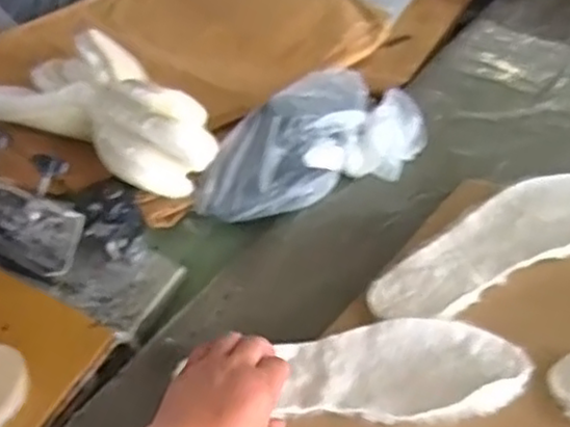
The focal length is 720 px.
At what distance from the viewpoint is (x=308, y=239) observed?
741 millimetres

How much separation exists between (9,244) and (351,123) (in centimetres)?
36.6

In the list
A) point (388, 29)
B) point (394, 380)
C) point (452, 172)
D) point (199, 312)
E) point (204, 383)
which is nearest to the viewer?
point (204, 383)

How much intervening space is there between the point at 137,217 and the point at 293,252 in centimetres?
16.3

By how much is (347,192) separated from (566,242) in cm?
21.4

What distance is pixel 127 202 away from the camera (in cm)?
64.8

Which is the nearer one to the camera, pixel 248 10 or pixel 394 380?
pixel 394 380

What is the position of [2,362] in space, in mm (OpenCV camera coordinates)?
(-251, 132, 609)

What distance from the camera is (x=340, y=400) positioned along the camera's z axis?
1.927 feet

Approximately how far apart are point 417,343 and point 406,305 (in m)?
0.046

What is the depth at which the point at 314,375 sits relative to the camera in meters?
0.606

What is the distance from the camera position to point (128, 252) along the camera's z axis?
72.0cm

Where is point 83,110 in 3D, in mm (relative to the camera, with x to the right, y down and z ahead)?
(-199, -102, 696)

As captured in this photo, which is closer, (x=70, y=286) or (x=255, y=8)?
(x=70, y=286)

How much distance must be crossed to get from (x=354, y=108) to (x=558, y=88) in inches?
10.91

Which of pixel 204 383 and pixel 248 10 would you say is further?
pixel 248 10

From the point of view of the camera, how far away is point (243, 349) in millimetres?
534

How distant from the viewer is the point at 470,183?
768 mm

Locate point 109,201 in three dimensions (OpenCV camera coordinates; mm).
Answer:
(-161, -12, 645)

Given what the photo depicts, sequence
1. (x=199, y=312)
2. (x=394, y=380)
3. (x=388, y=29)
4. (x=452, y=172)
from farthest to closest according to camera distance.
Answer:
(x=388, y=29), (x=452, y=172), (x=199, y=312), (x=394, y=380)

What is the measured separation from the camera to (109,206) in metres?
0.643

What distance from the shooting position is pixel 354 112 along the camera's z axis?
751 mm

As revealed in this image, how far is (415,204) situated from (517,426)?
0.264 m
